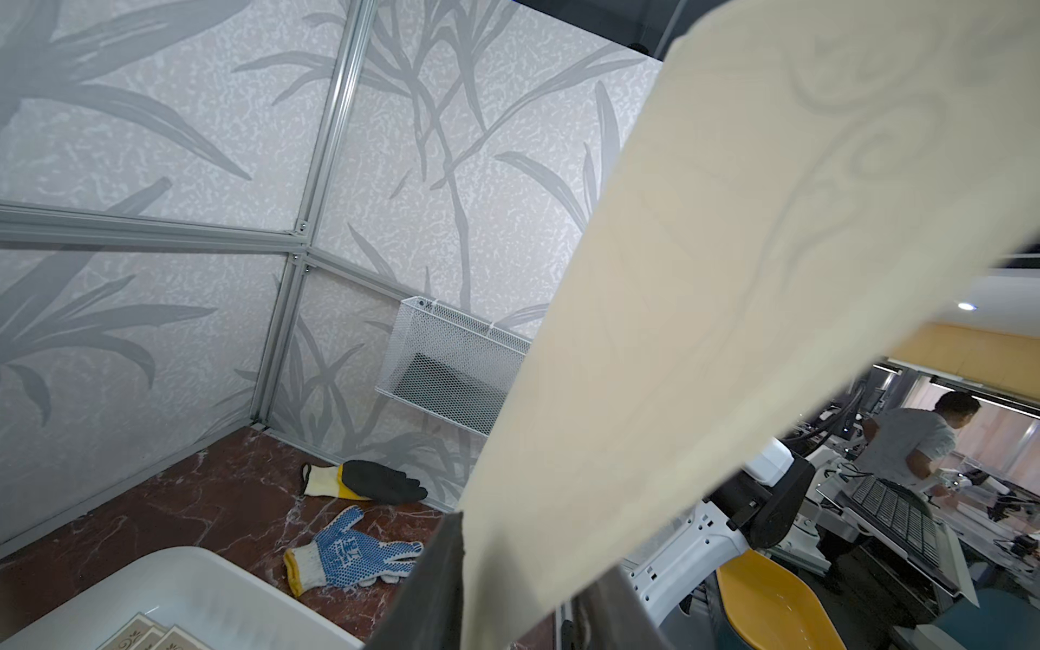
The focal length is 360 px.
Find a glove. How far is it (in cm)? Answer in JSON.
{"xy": [344, 558], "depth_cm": 57.7}
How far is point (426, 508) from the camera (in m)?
0.760
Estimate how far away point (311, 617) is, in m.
0.429
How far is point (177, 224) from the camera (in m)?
0.524
